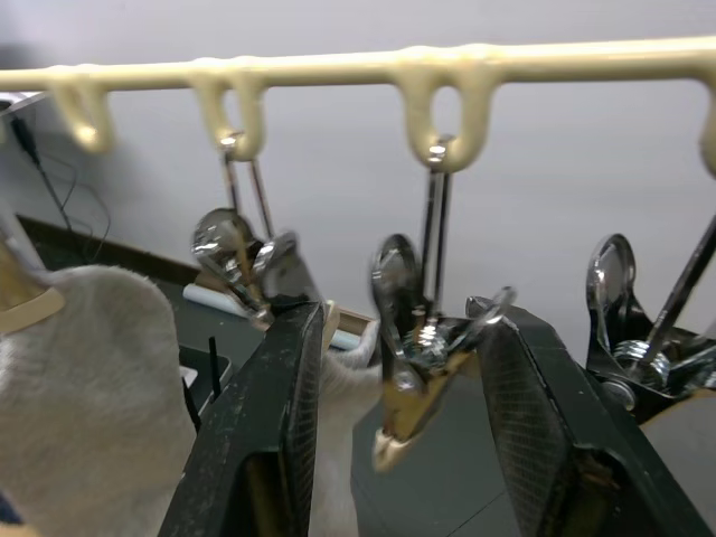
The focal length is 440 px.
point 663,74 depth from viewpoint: 88 millimeters
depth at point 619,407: 67 millimeters
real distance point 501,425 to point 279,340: 47 millimeters
